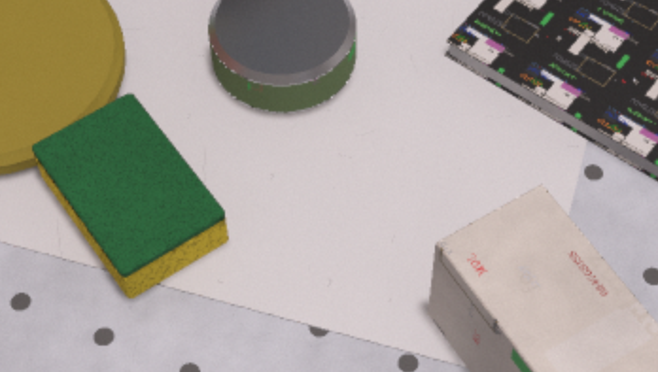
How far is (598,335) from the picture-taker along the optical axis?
61.9 centimetres

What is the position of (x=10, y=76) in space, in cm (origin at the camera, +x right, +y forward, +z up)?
(-18.1, 77.4, 6.2)

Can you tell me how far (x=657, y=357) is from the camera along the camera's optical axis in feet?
2.008

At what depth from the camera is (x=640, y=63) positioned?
2.559 ft

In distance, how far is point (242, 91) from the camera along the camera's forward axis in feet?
2.524

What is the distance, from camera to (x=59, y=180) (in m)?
0.721

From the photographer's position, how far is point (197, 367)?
2.287 ft

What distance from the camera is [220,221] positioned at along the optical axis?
2.337ft

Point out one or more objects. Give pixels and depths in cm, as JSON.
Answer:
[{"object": "box", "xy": [558, 342], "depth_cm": 61.7}, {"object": "sponge", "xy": [131, 195], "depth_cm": 71.6}]

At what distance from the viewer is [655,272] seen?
2.374 ft

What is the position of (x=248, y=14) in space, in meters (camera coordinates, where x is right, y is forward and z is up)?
(-0.046, 0.775, 0.098)
